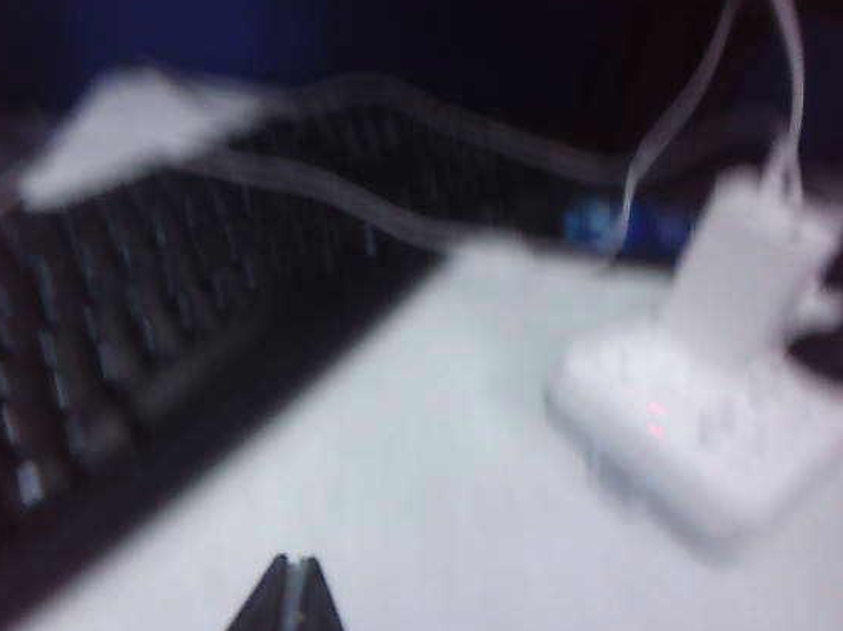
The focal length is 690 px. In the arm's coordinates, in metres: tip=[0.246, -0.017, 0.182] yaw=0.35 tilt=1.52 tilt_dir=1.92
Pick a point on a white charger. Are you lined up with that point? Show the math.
White charger: at (748, 280)
Where the gripper would land if lowered vertically: below the image
Offset right in the image ≈ 0.167 m
Offset up in the image ≈ 0.180 m
Image right, in the arm's axes = (cos(yaw), sin(yaw)) = (cos(0.35), sin(0.35)) = (0.939, 0.343)
Image up, in the arm's axes = (-sin(yaw), cos(yaw)) = (-0.343, 0.939)
Move = offset right × image right + offset up × image up = 0.167 × (0.939, 0.343) + 0.180 × (-0.343, 0.939) = (0.095, 0.226) m
Target = tip + move = (0.246, -0.017) + (0.095, 0.226) = (0.341, 0.209) m
Length of the move = √(0.095² + 0.226²) = 0.245 m
Lined up (within 0.02 m)? 0.245 ≥ 0.02, so no
